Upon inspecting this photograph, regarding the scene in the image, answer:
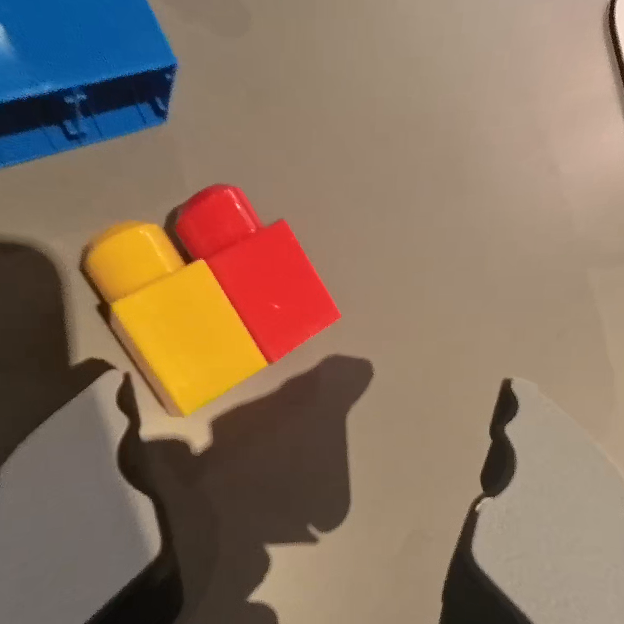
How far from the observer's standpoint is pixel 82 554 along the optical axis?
6.4 cm

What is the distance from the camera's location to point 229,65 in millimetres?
201

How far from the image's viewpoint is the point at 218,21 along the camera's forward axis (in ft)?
0.668

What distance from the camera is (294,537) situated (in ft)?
0.544

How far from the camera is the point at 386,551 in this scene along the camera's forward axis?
0.590 feet

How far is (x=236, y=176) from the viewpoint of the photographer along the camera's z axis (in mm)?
192

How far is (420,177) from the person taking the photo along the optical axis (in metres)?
0.231

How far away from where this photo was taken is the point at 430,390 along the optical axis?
0.680 ft
